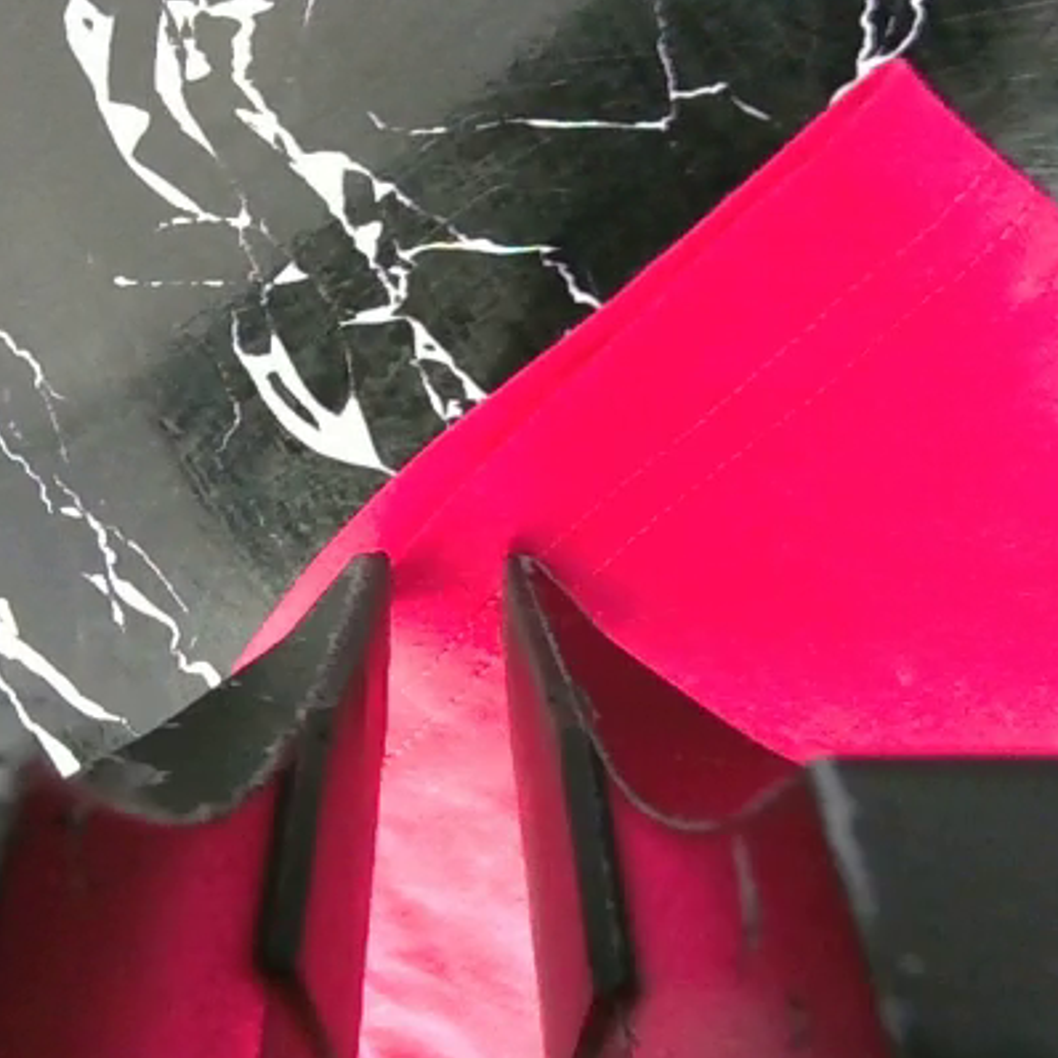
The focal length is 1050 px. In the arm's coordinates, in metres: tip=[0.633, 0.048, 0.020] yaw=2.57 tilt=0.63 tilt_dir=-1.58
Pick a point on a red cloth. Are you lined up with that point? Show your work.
Red cloth: at (873, 469)
Spot straight below the gripper: (442, 577)
Gap right in the picture ≈ 0.056 m
Gap up in the picture ≈ 0.023 m
Picture right, in the arm's axes = (cos(yaw), sin(yaw)) = (cos(2.57), sin(2.57)) = (-0.841, 0.541)
Picture up, in the arm's axes = (-sin(yaw), cos(yaw)) = (-0.541, -0.841)
Move = gap right * picture right + gap up * picture up = 0.056 * (-0.841, 0.541) + 0.023 * (-0.541, -0.841) = (-0.060, 0.011) m
New position = tip + move = (0.633, 0.048) + (-0.060, 0.011) = (0.573, 0.059) m
Distance to move = sqrt((-0.060)^2 + 0.011^2) = 0.061 m
Lined up (within 0.02 m)? 0.061 >= 0.02, so no
